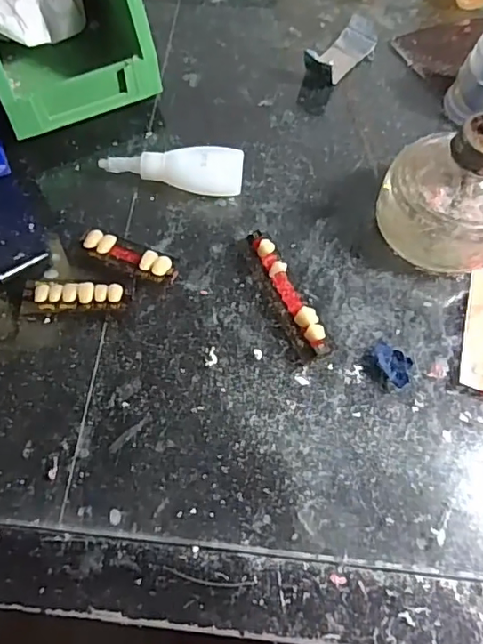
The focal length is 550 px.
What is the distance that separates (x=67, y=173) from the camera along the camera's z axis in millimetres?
346

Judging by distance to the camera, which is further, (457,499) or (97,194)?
(97,194)

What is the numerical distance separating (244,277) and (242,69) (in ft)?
0.59

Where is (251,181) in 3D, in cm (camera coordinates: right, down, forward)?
(0.6, -9.1, 34.6)

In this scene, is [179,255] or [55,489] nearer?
[55,489]

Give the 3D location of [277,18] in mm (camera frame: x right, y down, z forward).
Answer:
(29, -240, 421)

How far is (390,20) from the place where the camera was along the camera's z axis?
420 millimetres

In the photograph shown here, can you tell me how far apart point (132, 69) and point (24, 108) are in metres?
0.07

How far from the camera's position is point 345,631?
0.793ft

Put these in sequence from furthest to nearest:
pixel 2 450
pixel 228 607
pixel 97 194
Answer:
pixel 97 194, pixel 2 450, pixel 228 607

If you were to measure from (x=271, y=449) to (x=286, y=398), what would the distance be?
1.08 inches

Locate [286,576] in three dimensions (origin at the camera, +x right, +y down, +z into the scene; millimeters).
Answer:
(20, 113, 250)

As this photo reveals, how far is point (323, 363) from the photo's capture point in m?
0.29

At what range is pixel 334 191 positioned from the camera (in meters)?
0.34

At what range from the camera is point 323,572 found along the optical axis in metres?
0.25

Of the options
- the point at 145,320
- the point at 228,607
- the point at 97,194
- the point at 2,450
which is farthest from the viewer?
the point at 97,194

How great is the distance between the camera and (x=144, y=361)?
11.42 inches

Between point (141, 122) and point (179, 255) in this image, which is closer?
point (179, 255)

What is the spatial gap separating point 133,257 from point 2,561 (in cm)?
16.4

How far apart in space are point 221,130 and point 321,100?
7.6cm

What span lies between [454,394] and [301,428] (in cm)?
8.1

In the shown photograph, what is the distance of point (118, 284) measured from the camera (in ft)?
0.99

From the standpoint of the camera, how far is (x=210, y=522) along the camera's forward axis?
10.16 inches
